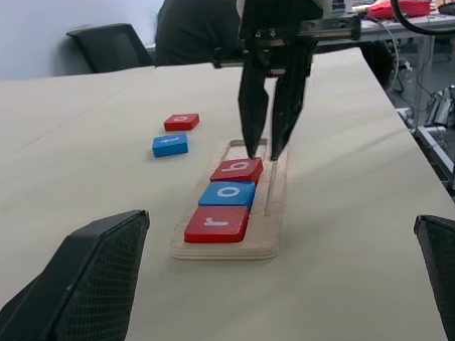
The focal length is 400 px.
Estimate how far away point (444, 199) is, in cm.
26.2
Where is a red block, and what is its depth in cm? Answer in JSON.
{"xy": [212, 224], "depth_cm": 24.1}
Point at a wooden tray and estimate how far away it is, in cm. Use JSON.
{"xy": [260, 244], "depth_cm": 22.6}
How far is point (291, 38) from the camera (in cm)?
23.8
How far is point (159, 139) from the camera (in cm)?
38.0
